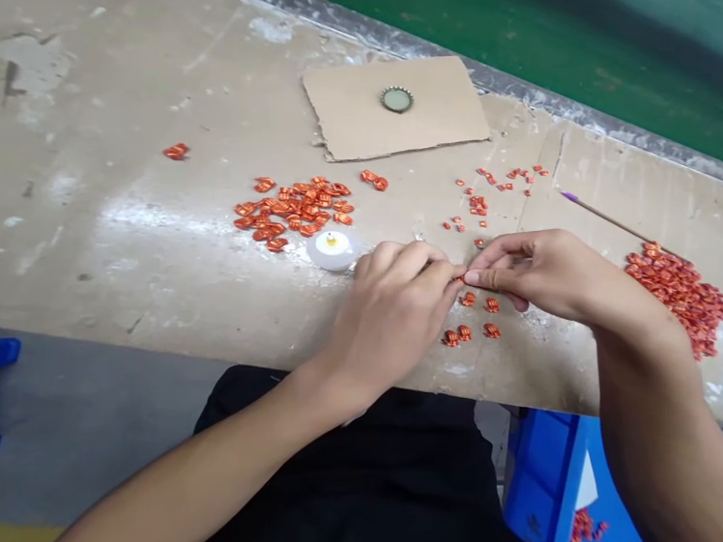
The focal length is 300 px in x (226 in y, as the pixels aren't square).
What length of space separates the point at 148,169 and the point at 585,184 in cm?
41.3

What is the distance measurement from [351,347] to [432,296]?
0.071 m

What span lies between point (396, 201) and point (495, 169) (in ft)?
0.379

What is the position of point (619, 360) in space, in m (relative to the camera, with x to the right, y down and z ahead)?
(0.175, 0.082, 0.185)

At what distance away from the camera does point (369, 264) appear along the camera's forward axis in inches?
9.63

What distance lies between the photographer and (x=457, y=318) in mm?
276

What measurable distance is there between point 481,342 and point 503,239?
0.129m

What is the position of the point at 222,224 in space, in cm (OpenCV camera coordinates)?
(-10.9, -5.0, 26.4)

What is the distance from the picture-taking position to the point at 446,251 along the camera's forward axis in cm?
27.9

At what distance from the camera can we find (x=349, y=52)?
277 mm

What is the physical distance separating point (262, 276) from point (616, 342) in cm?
26.6

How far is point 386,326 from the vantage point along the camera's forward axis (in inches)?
8.10

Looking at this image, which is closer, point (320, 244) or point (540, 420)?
point (320, 244)

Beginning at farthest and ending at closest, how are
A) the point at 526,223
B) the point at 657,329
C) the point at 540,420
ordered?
the point at 540,420, the point at 526,223, the point at 657,329

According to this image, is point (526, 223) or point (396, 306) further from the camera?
point (526, 223)

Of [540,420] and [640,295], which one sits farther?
[540,420]

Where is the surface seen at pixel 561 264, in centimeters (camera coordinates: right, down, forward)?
(14.3, -0.5, 19.7)

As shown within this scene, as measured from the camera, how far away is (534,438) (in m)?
0.479

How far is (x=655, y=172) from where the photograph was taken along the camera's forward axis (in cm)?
29.9

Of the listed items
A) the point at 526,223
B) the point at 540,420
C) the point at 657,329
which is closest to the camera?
the point at 657,329

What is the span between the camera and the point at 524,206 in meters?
0.283

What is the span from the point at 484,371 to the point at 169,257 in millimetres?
294

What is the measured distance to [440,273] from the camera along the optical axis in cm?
22.2
